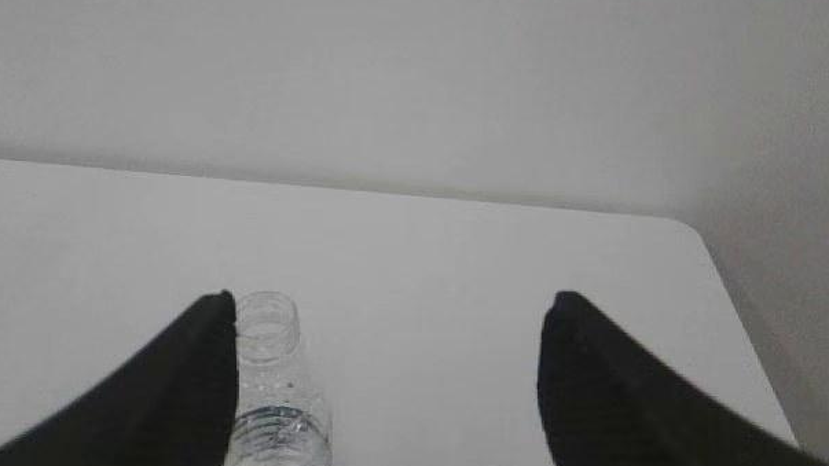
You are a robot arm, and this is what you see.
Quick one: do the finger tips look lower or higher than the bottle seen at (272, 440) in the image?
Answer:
higher
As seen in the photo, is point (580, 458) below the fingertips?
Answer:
yes
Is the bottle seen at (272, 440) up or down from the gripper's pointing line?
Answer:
down
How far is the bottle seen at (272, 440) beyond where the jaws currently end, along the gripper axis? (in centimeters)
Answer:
12.6 cm
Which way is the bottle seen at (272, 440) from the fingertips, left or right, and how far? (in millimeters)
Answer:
48 mm to the left
